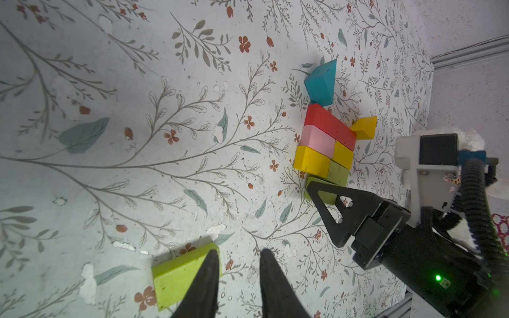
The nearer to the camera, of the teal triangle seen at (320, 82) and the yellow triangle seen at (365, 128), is the teal triangle.
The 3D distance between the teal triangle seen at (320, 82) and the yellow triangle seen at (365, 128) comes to 13.2 cm.
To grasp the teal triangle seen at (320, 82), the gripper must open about 3.9 cm.
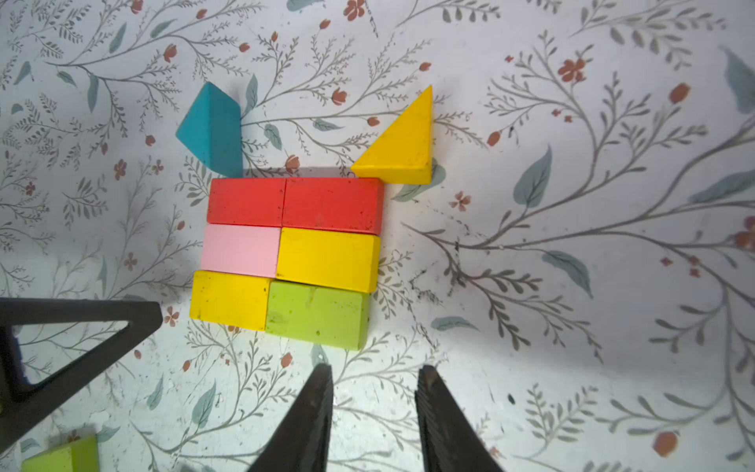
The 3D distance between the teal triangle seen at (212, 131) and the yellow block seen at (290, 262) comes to 9.7 cm.
